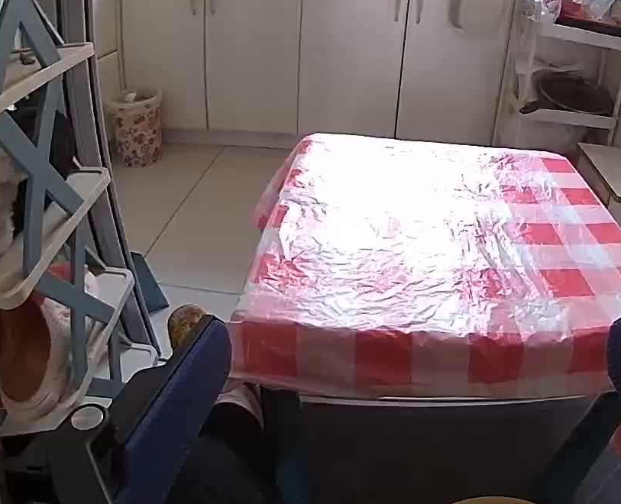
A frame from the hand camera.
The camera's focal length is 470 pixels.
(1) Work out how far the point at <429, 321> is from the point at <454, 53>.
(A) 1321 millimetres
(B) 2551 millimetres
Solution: (A)
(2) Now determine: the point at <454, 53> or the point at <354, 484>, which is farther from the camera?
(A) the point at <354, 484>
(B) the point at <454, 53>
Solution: (B)
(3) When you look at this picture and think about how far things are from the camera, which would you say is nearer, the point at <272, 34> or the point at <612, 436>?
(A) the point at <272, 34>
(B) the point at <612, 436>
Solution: (B)
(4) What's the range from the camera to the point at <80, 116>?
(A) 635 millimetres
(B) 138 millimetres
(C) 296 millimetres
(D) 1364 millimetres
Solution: (A)
